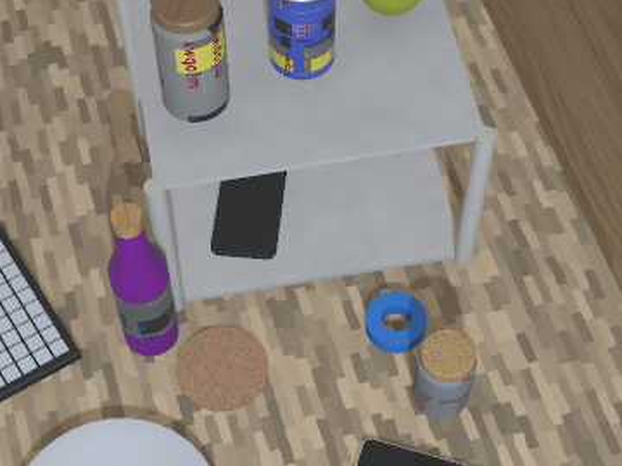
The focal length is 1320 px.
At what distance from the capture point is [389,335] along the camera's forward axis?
1.416 m

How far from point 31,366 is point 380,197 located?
1.441ft

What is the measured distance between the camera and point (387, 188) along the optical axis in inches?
60.39

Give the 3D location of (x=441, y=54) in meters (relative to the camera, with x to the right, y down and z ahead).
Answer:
(0.133, -0.181, 1.356)

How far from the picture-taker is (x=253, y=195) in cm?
151.9

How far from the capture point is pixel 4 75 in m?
1.636

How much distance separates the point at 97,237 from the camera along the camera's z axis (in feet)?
4.945

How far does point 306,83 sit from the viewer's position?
52.61 inches

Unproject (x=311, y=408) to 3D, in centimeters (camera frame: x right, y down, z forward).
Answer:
(0.1, 18.6, 139.1)

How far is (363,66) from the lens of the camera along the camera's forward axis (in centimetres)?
134.8

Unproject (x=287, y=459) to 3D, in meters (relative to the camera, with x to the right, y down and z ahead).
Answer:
(-0.024, 0.235, 1.359)

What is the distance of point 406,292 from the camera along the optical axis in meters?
1.467

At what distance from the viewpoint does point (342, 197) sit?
1527 millimetres
